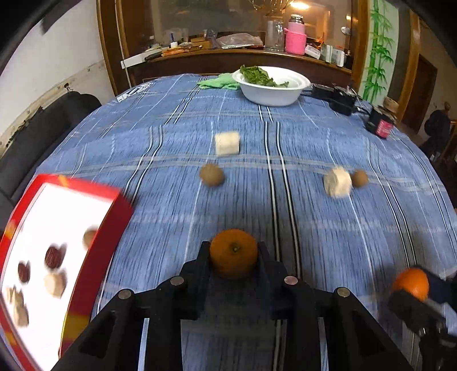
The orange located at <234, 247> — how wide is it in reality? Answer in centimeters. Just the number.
2.8
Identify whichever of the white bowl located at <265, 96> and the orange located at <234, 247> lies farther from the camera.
white bowl
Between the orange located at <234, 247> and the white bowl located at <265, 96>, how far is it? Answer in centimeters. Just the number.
27.0
